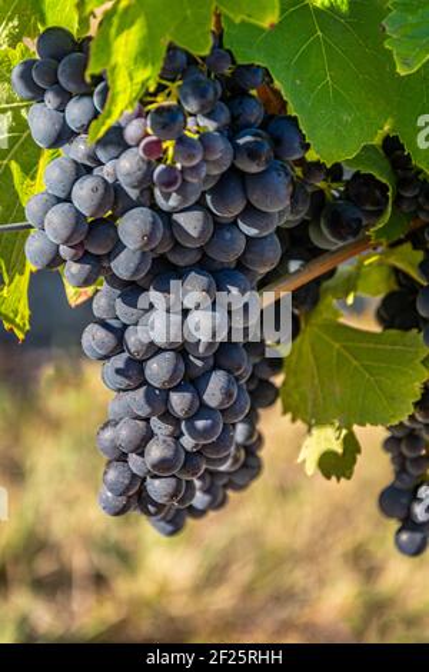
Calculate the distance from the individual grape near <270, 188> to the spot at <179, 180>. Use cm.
3.4
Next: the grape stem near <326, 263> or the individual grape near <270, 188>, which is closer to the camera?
individual grape
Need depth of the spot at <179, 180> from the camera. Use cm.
50.0
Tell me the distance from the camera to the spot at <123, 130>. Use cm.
50.4
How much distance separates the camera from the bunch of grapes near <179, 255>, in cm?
52.6
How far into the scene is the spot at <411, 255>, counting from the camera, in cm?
64.2
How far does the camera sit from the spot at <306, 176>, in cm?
56.8
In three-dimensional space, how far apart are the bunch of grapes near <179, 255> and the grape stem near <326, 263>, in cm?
10.5
